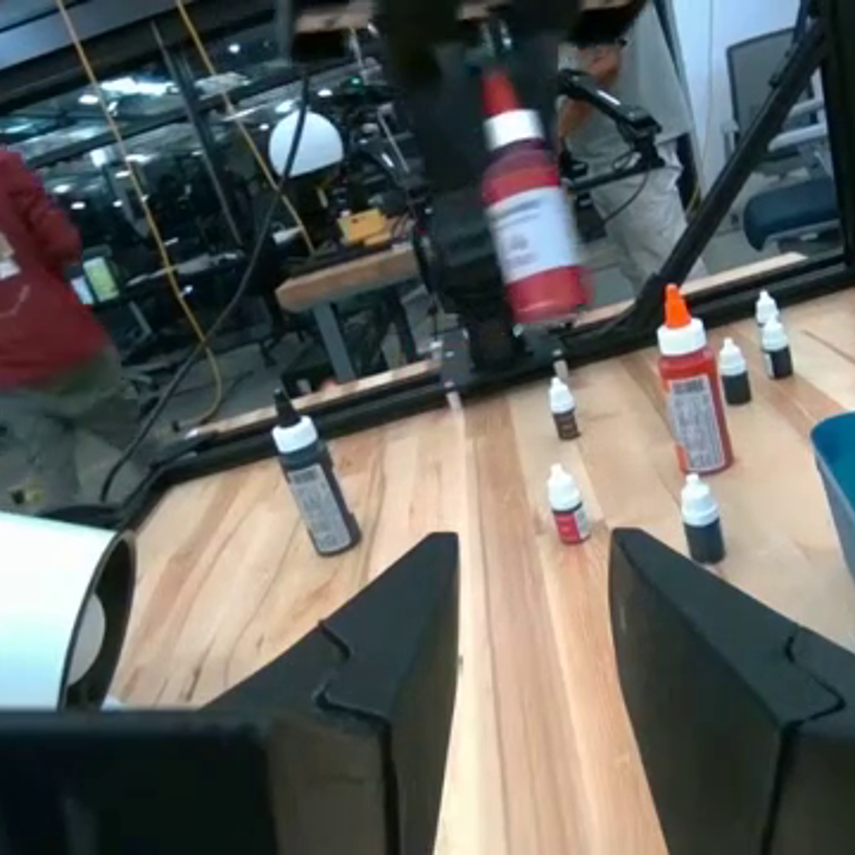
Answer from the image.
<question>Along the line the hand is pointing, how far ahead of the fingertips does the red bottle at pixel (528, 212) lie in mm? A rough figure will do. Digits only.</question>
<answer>266</answer>
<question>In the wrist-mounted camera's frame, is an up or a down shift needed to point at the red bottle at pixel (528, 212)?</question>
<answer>up</answer>
